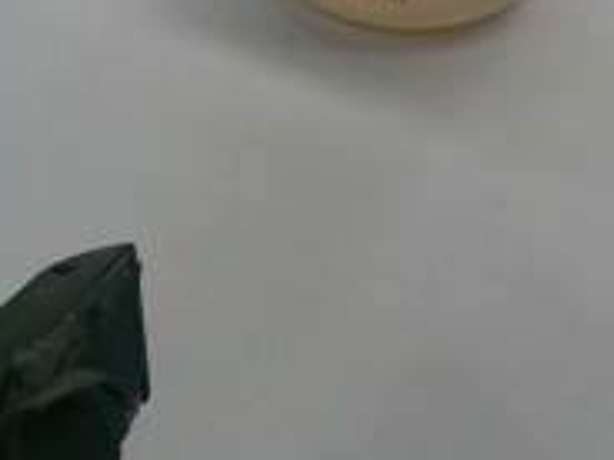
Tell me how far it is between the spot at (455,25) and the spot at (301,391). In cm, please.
Approximately 12.3 cm.
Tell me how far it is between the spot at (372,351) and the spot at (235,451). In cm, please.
Approximately 3.8 cm.
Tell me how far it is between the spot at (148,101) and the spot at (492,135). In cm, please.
Approximately 9.8 cm.
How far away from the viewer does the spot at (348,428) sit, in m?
Approximately 0.157 m.
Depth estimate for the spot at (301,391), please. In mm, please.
Approximately 162 mm.
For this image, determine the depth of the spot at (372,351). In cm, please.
Approximately 16.7 cm.
